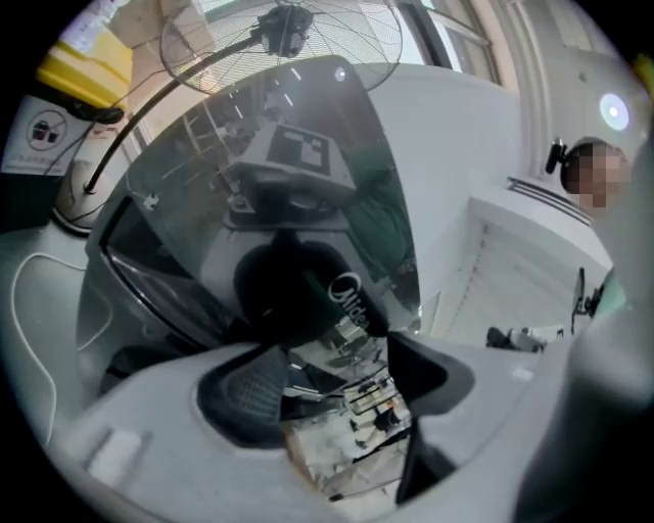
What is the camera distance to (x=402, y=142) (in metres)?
0.733

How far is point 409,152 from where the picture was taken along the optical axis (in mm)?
776

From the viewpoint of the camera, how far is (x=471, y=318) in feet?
6.016

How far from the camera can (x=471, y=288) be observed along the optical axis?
168.1 centimetres

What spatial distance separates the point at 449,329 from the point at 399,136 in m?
3.256

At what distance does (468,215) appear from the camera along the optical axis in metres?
1.265

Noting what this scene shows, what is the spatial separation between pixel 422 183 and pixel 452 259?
1146mm

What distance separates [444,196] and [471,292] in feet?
5.201

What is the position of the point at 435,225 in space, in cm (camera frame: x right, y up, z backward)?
(88.7, 29.2, -116.2)

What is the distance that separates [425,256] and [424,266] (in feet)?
0.384

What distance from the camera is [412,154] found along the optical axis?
0.789 metres

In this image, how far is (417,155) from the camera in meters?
0.800

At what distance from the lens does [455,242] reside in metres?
1.400

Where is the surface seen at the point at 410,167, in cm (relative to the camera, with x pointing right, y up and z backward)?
(49.3, 58.4, -82.9)

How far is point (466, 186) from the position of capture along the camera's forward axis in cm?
106.0

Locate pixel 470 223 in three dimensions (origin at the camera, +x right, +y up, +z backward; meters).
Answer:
(1.522, 0.397, -1.337)
